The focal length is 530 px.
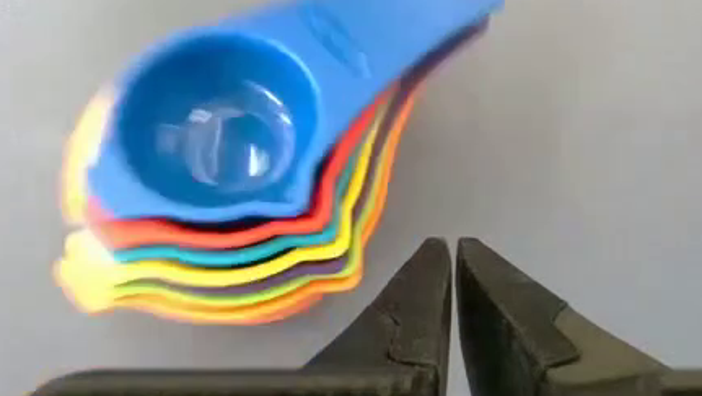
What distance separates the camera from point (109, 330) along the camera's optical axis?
0.17 metres

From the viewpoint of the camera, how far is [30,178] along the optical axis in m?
0.19

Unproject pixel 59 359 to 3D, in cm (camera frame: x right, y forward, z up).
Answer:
(-8.8, 17.1, -4.9)

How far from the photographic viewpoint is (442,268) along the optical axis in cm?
8.8

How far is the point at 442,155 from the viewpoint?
19.4 centimetres

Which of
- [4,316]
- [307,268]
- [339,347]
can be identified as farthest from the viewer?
[4,316]

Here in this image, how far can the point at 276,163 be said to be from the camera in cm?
11.6

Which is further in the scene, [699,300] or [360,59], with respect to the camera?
[699,300]

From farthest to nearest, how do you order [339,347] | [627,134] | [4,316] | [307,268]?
[627,134] → [4,316] → [307,268] → [339,347]

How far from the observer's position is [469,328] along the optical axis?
0.09 meters

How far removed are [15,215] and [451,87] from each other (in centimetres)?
15.8

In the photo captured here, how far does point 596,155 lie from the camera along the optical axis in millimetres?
195

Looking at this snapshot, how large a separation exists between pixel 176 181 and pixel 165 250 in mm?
15

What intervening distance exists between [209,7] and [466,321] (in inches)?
6.78

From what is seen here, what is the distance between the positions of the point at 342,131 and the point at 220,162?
29mm

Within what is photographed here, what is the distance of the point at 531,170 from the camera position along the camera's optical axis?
0.19 meters

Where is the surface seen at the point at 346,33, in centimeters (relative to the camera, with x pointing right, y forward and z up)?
(-0.1, 11.6, 3.7)

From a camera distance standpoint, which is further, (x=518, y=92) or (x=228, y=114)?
(x=518, y=92)

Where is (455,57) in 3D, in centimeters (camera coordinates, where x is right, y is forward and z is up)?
(4.2, 20.7, 5.6)

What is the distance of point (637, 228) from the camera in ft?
0.61

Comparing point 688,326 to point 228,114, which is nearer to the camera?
point 228,114

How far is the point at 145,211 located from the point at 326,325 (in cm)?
8.8
